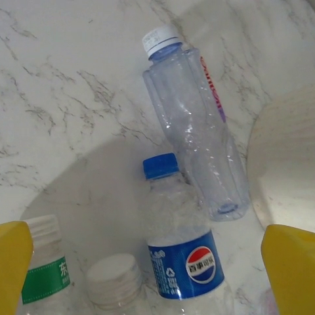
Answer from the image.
> what's the real distance the blue-capped bottle seen at column 179, row 242 to the surface at column 207, row 97
(in meters)
~0.120 meters
> In terms of depth, which comes first from the camera: the surface at column 174, row 146 or the blue-capped bottle seen at column 179, row 242?
the blue-capped bottle seen at column 179, row 242
> distance from the surface at column 111, row 219 to the surface at column 174, row 146 (meters)?
~0.086 meters
> depth check: the surface at column 111, row 219 vs the surface at column 185, row 43, which is farther
the surface at column 185, row 43
> camera to the surface at column 124, row 250 distance pls
(in meters)
~0.228 meters
> 0.1 meters: is the surface at column 130, row 278 farther than that from the camera? Write 1 for yes and 0 for no.
1
> Is the surface at column 207, row 97 less than 0.13 meters from the camera? Write 1 for yes and 0 for no.
0
